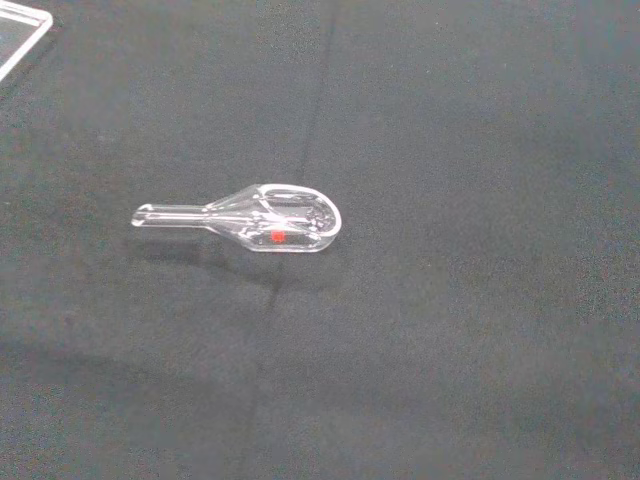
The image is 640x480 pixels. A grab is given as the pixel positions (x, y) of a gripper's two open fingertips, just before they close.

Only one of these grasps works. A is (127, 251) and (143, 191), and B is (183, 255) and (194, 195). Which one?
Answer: B

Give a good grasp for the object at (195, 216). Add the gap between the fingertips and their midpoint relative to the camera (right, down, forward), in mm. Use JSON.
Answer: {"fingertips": [[243, 185], [245, 267]], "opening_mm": 58, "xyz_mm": [-42, -9, 328]}

